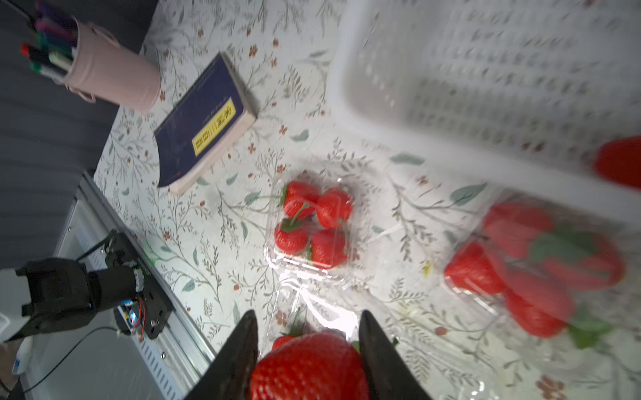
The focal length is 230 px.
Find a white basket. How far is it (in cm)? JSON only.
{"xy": [499, 88], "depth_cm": 20.2}
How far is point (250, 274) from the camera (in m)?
0.306
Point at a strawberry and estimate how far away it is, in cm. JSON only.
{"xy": [312, 368], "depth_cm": 6.5}
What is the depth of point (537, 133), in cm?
19.0
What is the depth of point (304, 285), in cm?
27.2
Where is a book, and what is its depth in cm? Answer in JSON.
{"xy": [210, 118], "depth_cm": 33.3}
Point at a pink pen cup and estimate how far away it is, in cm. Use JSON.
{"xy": [110, 72], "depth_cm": 35.3}
